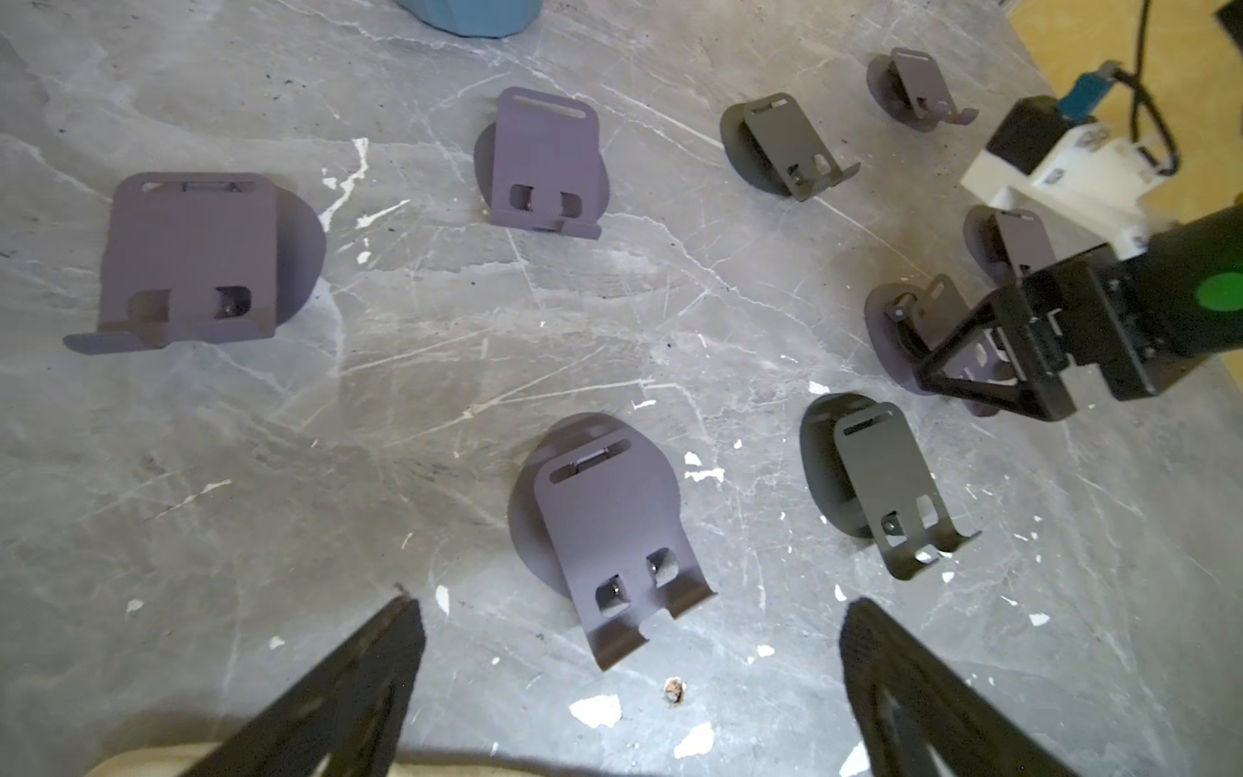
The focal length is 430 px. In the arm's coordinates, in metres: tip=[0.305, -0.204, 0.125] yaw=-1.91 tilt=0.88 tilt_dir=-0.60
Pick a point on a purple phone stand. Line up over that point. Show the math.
Purple phone stand: pixel (609, 533)
Spot straight below the gripper: (550, 591)
Error right in the picture: about 0.023 m
Error up in the picture: about 0.023 m
Picture right, in the arm's axes = (cos(yaw), sin(yaw)) = (cos(-1.91), sin(-1.91)) = (-0.333, -0.943)
Picture up, in the arm's axes = (-sin(yaw), cos(yaw)) = (0.943, -0.333)
Move = error right * picture right + error up * picture up = 0.023 * (-0.333, -0.943) + 0.023 * (0.943, -0.333) = (0.014, -0.029) m
Target = tip + move = (0.305, -0.204) + (0.014, -0.029) = (0.319, -0.233) m
Distance to move = sqrt(0.014^2 + (-0.029)^2) = 0.032 m
Lined up before moving (within 0.02 m)? 0.032 >= 0.02, so no
